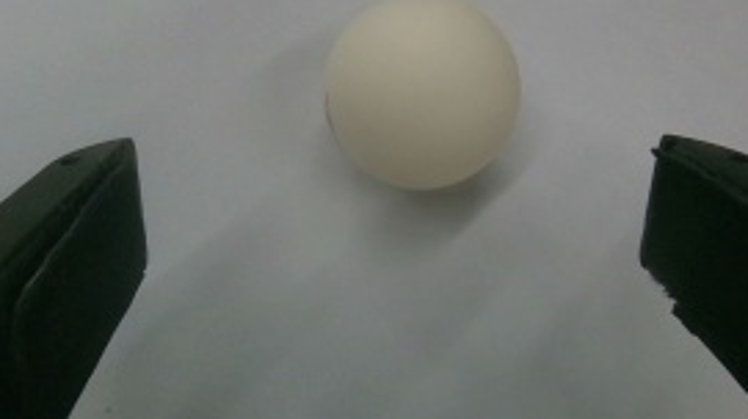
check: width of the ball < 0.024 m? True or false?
False
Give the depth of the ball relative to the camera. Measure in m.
About 0.109 m
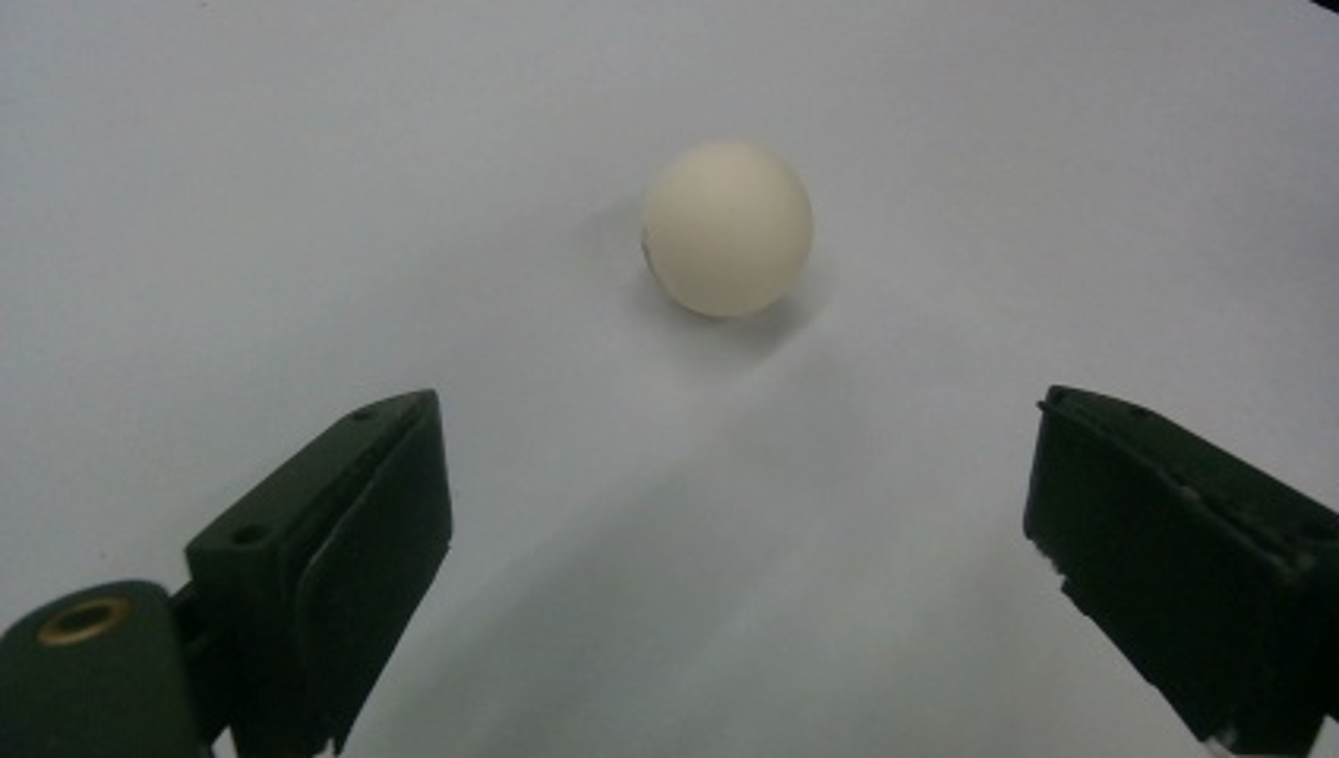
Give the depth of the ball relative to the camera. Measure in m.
About 0.146 m
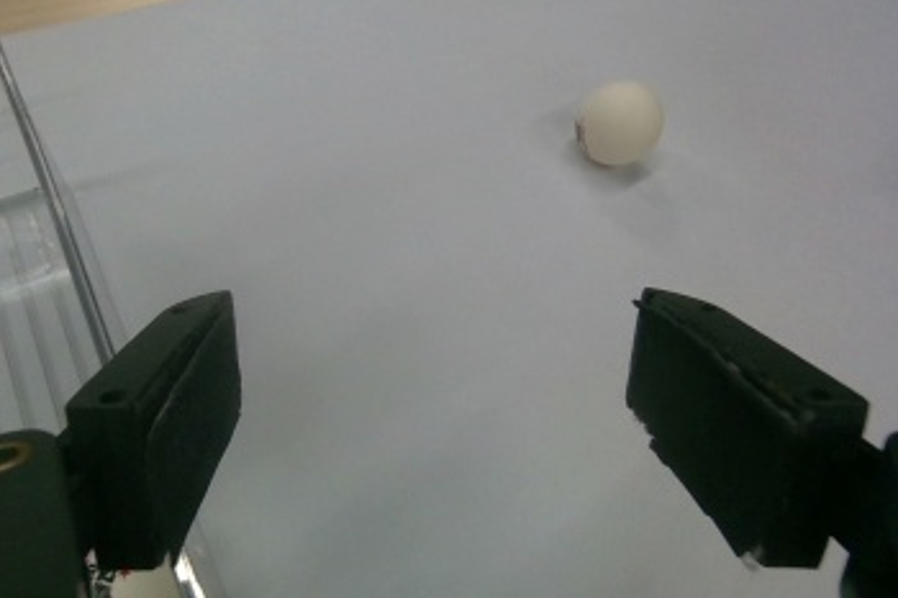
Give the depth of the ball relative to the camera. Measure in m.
About 0.258 m
